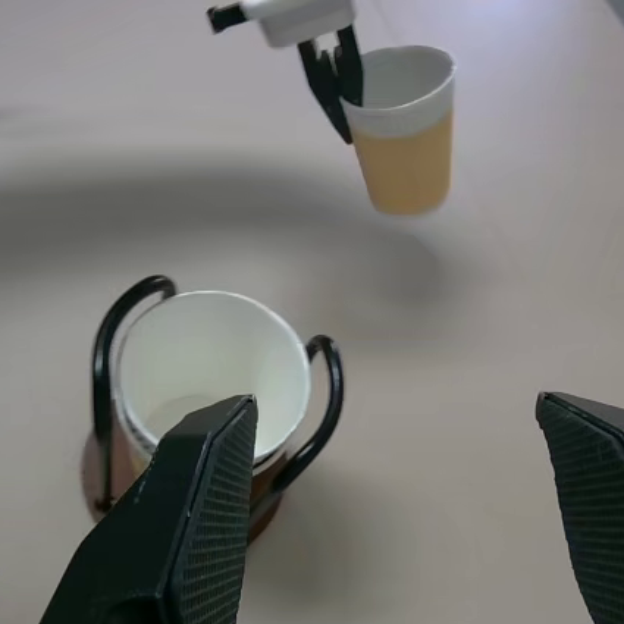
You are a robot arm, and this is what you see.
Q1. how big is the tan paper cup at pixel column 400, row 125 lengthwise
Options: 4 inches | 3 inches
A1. 4 inches

